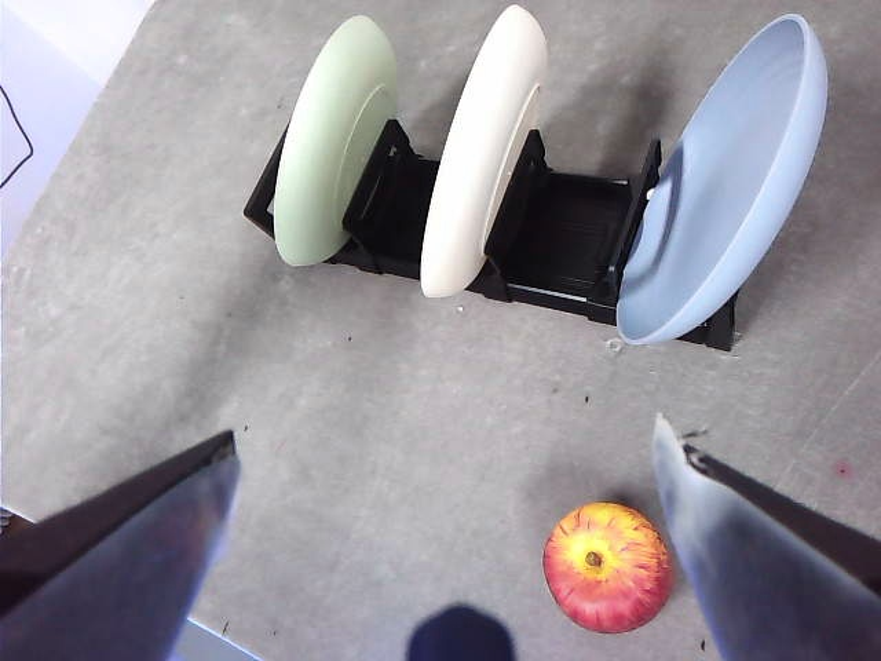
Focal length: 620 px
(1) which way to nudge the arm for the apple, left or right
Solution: right
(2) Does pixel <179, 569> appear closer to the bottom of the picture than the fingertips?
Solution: yes
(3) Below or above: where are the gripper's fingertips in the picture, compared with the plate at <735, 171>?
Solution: below
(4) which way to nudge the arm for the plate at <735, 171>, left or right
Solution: right
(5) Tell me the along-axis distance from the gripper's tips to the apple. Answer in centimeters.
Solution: about 16.1 cm
